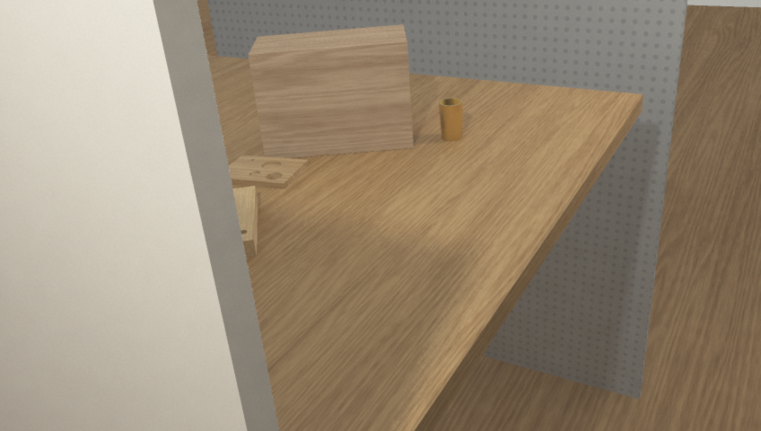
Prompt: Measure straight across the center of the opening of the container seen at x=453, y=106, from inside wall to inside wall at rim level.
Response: 2.8 centimetres.

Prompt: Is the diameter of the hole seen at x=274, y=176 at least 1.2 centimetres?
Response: Yes.

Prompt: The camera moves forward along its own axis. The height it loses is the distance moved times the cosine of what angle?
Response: 62°.

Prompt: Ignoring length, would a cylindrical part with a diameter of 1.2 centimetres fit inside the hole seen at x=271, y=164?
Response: Yes.

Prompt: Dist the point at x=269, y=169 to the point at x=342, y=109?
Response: 12.4 centimetres.

